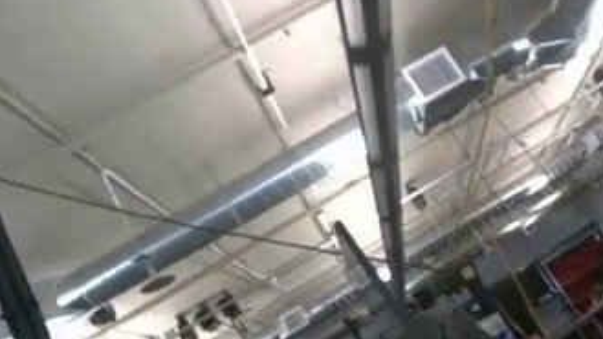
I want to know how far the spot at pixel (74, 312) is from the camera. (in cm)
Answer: 384.0 cm.
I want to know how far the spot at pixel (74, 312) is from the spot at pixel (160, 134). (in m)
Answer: 1.319 m.
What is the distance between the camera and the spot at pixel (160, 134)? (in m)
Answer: 3.446 m.
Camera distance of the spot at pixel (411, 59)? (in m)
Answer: 3.964 m.
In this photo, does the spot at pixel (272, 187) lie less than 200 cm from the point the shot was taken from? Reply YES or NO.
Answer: NO.
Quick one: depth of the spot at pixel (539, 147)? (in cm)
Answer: 462.5 cm.
